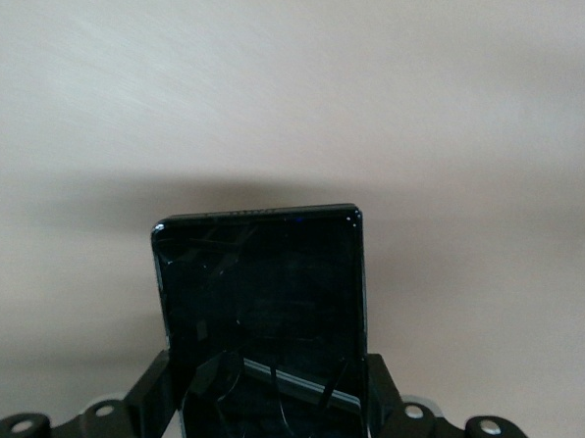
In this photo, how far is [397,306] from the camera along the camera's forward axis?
246 millimetres

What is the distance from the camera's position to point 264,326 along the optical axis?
14.0cm

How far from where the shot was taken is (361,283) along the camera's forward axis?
0.14 meters

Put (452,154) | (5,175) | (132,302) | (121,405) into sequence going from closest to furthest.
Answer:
(121,405)
(5,175)
(132,302)
(452,154)

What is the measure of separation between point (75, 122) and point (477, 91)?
0.22 m

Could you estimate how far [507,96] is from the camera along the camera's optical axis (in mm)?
231

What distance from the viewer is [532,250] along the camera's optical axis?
0.859 feet

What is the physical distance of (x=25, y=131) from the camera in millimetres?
177

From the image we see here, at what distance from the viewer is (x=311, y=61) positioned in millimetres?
201

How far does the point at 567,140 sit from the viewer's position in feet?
0.81

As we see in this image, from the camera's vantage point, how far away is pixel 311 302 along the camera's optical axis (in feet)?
0.45

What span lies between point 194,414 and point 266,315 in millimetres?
50

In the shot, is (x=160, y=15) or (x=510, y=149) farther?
(x=510, y=149)

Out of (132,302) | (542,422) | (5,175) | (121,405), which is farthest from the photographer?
(542,422)

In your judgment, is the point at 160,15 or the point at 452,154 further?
the point at 452,154

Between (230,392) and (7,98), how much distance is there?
0.16m

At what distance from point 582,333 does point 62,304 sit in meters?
0.36

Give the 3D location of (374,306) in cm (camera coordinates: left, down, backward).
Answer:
(-5.2, 5.6, -24.2)

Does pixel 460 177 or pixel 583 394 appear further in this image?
pixel 583 394

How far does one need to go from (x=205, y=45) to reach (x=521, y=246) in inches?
9.33

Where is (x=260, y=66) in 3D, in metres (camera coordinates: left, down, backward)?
(0.016, -0.078, -0.195)

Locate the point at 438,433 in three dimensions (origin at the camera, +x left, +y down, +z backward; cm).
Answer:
(-4.0, 5.9, -10.2)

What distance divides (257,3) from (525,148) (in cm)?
18.6
